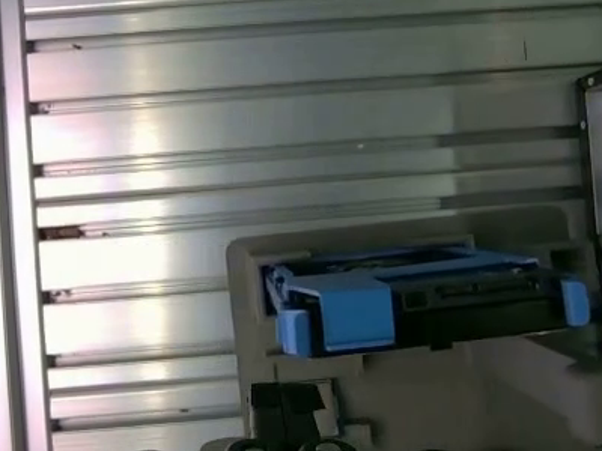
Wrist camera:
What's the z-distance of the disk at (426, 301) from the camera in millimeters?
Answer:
232 millimeters.
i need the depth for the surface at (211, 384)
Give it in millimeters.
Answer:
About 380 millimeters.
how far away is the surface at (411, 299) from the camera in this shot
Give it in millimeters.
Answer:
It's about 231 millimeters away.
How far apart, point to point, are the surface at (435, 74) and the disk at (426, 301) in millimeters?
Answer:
Straight line: 208 millimeters.
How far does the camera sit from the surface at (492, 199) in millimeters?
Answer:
Around 399 millimeters.
